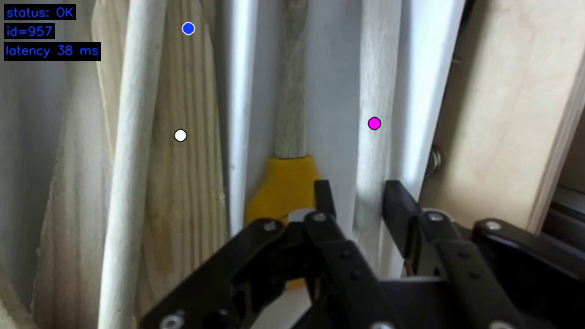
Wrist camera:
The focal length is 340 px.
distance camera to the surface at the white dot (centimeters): 12.9
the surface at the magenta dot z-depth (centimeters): 16.4
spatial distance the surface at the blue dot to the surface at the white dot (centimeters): 4.0
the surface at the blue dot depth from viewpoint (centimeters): 12.6
